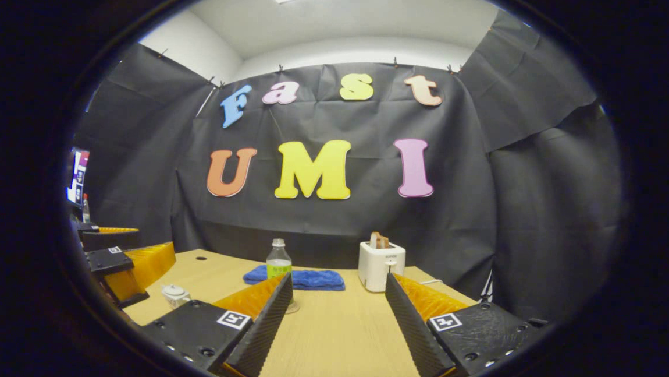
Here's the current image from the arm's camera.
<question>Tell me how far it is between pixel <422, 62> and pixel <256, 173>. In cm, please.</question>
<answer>That's roughly 152.0 centimeters.</answer>
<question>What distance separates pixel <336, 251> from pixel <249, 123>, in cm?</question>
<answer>It's about 98.7 centimeters.</answer>
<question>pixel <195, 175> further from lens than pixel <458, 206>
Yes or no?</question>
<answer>yes</answer>
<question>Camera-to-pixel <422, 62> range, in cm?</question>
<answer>Roughly 104.7 centimeters.</answer>
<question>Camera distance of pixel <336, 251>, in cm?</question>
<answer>It's 77.0 centimeters away.</answer>
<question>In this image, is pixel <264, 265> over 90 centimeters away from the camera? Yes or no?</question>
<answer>no</answer>
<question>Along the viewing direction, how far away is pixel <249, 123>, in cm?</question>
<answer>Depth: 103.2 centimeters.</answer>
